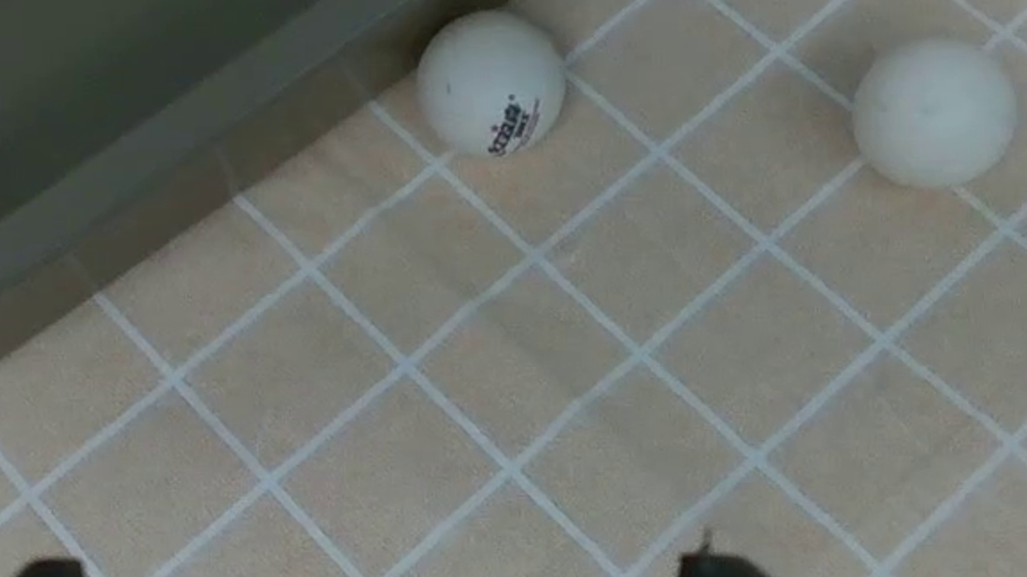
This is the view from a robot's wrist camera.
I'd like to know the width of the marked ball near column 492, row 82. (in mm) 40 mm
